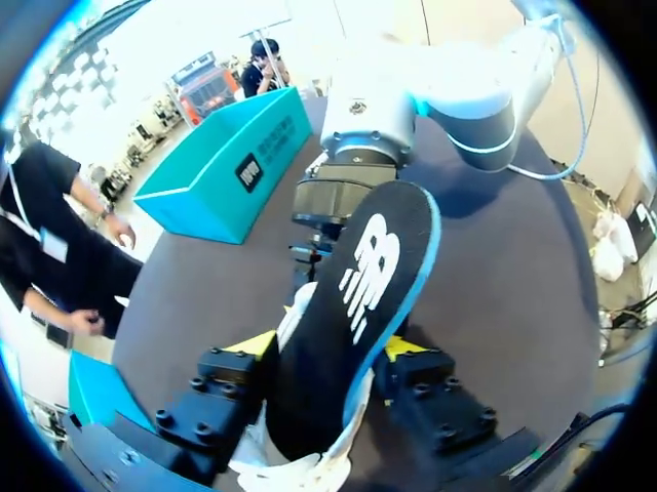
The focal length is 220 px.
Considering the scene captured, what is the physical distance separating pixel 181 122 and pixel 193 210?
8044 millimetres

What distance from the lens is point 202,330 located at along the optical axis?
28.4 centimetres

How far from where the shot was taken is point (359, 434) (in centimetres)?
17.0

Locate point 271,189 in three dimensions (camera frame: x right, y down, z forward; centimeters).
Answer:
(-10.8, -12.1, 40.3)

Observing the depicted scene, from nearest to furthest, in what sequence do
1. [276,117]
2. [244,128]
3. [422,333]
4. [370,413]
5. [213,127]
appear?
[370,413]
[422,333]
[244,128]
[276,117]
[213,127]

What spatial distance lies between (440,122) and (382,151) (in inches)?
3.54

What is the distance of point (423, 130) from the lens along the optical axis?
0.410m

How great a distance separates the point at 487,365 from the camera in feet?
0.554

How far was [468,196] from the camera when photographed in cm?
29.0

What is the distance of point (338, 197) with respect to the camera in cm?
12.6

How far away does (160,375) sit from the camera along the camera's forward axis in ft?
0.833

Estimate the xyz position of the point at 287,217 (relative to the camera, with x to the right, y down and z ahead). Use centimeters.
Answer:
(-6.5, -5.6, 35.8)

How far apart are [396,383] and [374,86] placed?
224 mm

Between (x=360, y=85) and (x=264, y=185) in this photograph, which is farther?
(x=264, y=185)

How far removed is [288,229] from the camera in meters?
0.345

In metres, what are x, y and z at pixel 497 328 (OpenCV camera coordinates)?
(0.202, 0.092, 0.186)

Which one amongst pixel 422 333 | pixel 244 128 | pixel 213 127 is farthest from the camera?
pixel 213 127

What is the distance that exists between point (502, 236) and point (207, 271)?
1.585 ft

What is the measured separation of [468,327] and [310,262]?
196mm

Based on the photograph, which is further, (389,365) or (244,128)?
(244,128)

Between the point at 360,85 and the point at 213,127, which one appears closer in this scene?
the point at 360,85

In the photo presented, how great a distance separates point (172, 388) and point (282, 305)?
256mm

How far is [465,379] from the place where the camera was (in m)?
0.170
